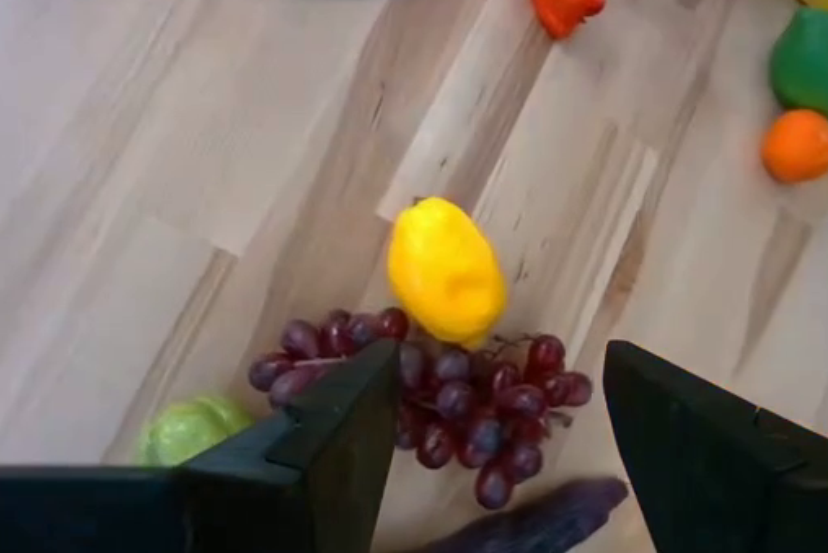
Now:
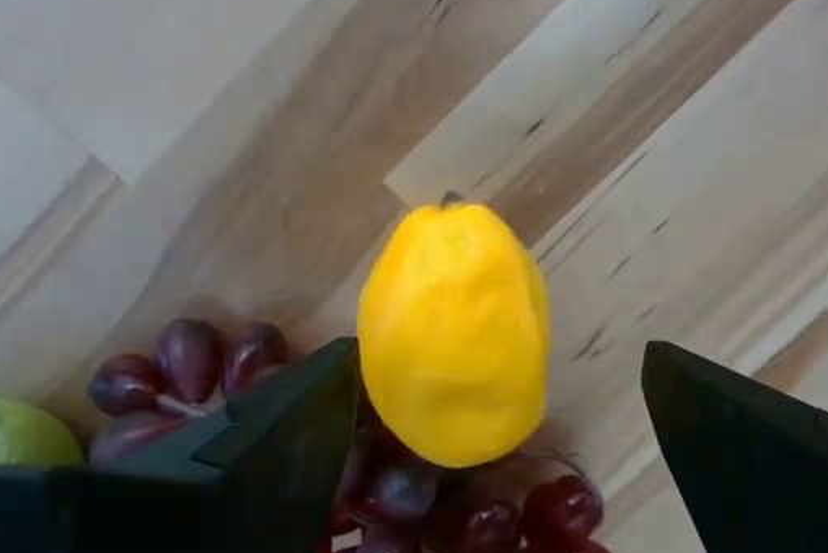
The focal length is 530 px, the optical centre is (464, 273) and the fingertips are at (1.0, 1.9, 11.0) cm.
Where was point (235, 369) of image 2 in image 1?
[334, 337]
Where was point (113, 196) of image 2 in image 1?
[232, 267]
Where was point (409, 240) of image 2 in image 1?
[408, 221]
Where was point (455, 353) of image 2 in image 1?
[452, 261]
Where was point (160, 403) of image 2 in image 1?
[296, 366]
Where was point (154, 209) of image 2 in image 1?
[256, 267]
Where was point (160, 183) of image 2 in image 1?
[256, 251]
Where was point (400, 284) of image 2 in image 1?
[409, 245]
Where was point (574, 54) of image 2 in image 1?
[450, 121]
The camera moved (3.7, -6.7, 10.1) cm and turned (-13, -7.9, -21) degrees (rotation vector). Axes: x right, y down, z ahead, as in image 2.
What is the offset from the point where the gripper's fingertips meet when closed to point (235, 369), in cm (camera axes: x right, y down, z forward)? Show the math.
In image 1: (334, 337)
Lens distortion: small
Without the rotation = (334, 337) rotated by (13, 7.9, 21) degrees = (415, 182)
Disparity in y = 182 - 369 = -187 px
Pixels from centre = 182 - 273 = -91 px
Depth = (focal length * move down - pixels from centre * move ahead) / disparity = (530 * (-6.7) - (-91) * 10.1) / (-187) = (-3551 - (-919.1)) / (-187) = -2631.9 / (-187) = 14.1 cm
Right of the camera = (x - centre x) * depth / focal length = (235 - 464) * 14.1 / 530 = -6.1 cm
Down from the camera = (y - centre y) * depth / focal length = (369 - 273) * 14.1 / 530 = 2.6 cm
Offset = (right, down, depth) - fingertips = (-6.1, 2.6, 14.1) - (1.0, 1.9, 11.0) = (-7.1, 0.7, 3.1) cm
Between the fingers? no
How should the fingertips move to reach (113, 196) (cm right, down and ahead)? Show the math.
In image 1: (232, 267)
Lens distortion: small
Without the rotation = (232, 267) rotated by (13, 7.9, 21) degrees = (344, 79)
Disparity in x = 344 - 113 = 231 px
Pixels from centre = 344 - 464 = -120 px
Depth = (focal length * move right - pixels from centre * move ahead) / disparity = (530 * 3.7 - (-120) * 10.1) / 231 = (1961 - (-1212)) / 231 = 3173 / 231 = 13.7 cm
Right of the camera = (x - centre x) * depth / focal length = (113 - 464) * 13.7 / 530 = -9.1 cm
Down from the camera = (y - centre y) * depth / focal length = (196 - 273) * 13.7 / 530 = -2.0 cm
Offset = (right, down, depth) - fingertips = (-9.1, -2.0, 13.7) - (1.0, 1.9, 11.0) = (-10.1, -3.9, 2.7) cm
Between the fingers? no
